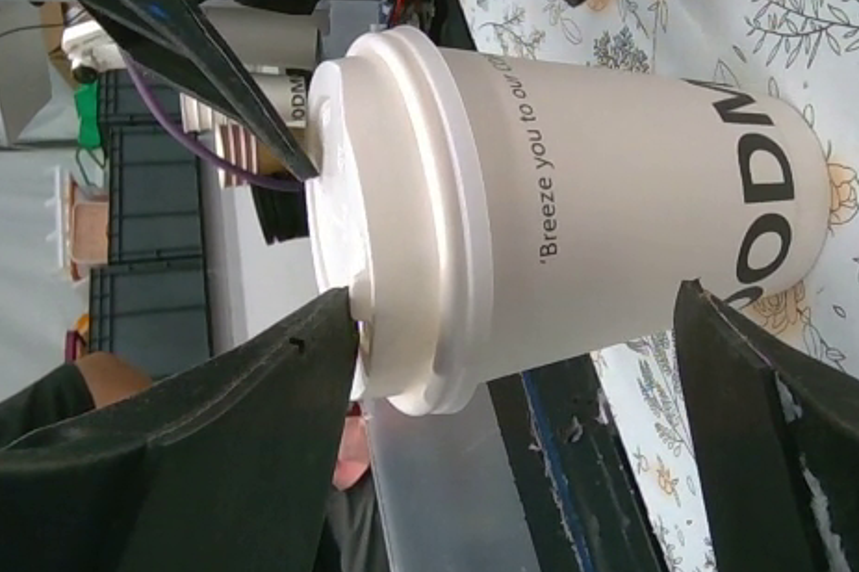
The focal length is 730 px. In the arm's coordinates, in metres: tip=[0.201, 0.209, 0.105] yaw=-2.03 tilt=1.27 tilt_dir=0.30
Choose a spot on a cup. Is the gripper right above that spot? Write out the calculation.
Cup: at (512, 212)
Going straight down, the gripper lands at: (517, 304)
Error right in the picture ≈ 0.004 m
Error up in the picture ≈ 0.020 m
Picture right, in the arm's axes = (cos(yaw), sin(yaw)) = (cos(-2.03), sin(-2.03)) = (-0.443, -0.896)
Picture up, in the arm's axes = (-sin(yaw), cos(yaw)) = (0.896, -0.443)
Move = error right × picture right + error up × picture up = 0.004 × (-0.443, -0.896) + 0.020 × (0.896, -0.443) = (0.016, -0.012) m
Target = tip + move = (0.201, 0.209) + (0.016, -0.012) = (0.217, 0.197) m
Distance to move = √(0.016² + (-0.012)²) = 0.02000 m
Lined up (within 0.02 m)? 0.02000 ≥ 0.02, so no
